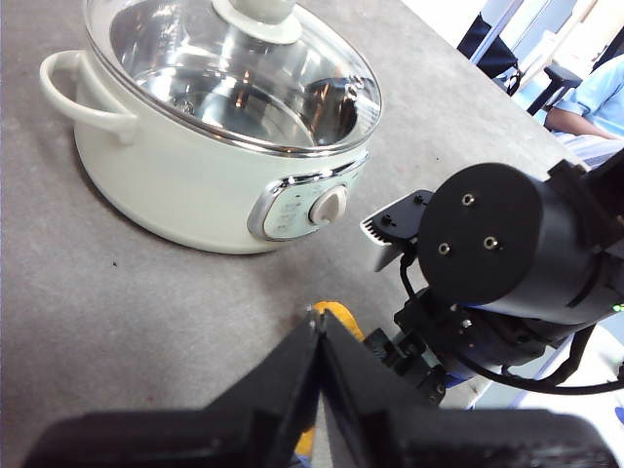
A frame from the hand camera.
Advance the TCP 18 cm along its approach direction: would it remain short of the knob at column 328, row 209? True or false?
true

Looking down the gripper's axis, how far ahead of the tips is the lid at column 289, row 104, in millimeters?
Around 366 mm to go.

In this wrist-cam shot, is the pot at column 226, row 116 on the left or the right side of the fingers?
Left, as far as I can tell.

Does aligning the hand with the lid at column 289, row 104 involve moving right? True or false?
false

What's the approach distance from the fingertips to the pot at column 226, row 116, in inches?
Close to 14.1 in.

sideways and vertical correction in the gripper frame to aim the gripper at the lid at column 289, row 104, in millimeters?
Move 32 mm left and 37 mm up.

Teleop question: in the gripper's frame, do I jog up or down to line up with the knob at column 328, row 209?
The gripper should go down.

